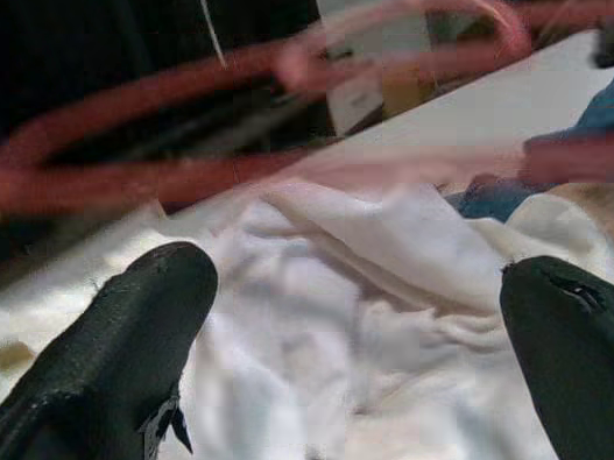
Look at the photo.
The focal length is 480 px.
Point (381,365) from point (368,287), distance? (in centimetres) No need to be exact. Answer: Close to 4cm.
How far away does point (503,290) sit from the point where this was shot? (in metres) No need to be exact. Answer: About 0.10m from the camera.
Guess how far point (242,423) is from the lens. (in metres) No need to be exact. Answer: Roughly 0.18m from the viewpoint.
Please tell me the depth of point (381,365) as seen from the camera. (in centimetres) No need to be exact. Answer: Approximately 23cm.
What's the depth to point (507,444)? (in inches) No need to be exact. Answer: Maybe 7in.
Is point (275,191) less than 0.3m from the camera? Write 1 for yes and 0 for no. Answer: 1
